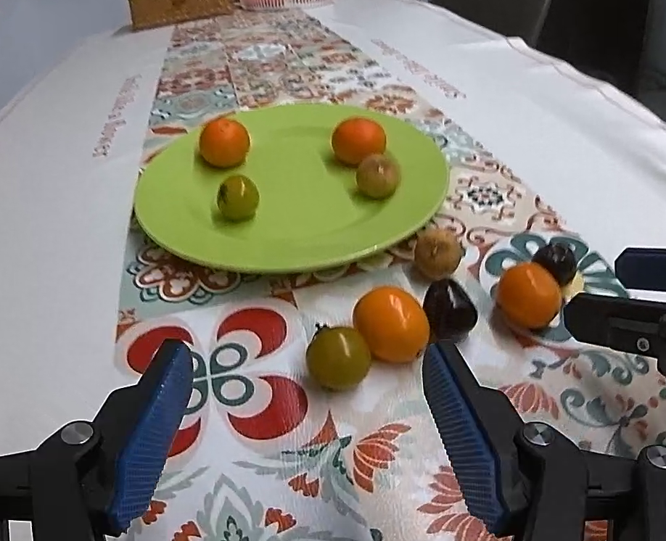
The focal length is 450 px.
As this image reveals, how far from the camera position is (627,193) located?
0.995ft

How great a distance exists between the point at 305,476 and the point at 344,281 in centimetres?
11.3

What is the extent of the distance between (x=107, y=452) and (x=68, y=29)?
2.11 meters

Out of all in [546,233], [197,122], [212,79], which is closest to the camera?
[546,233]

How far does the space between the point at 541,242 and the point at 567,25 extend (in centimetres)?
226.6

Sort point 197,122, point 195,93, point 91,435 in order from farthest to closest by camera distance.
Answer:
point 195,93
point 197,122
point 91,435

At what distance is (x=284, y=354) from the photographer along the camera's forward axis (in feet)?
0.69

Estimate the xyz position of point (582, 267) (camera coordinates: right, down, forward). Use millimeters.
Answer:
(154, 1, 244)

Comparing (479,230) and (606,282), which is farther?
(479,230)

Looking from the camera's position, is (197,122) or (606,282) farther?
(197,122)

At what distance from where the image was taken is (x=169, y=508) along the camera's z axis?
5.95 inches

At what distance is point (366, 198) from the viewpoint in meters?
0.29

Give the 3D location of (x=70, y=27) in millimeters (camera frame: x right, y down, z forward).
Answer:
(-1151, -1051, 1499)

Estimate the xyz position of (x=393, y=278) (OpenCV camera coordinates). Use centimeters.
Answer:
(3.4, 0.4, 24.6)

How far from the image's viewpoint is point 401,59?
1.816ft

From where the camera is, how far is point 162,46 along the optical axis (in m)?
0.71

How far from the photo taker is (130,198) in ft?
1.04

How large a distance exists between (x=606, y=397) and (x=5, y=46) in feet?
6.42

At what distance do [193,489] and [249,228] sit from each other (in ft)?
0.53

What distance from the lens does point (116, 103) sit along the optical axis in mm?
486

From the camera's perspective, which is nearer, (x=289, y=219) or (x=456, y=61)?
(x=289, y=219)

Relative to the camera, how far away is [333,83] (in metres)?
0.48

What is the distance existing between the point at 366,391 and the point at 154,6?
3.358ft
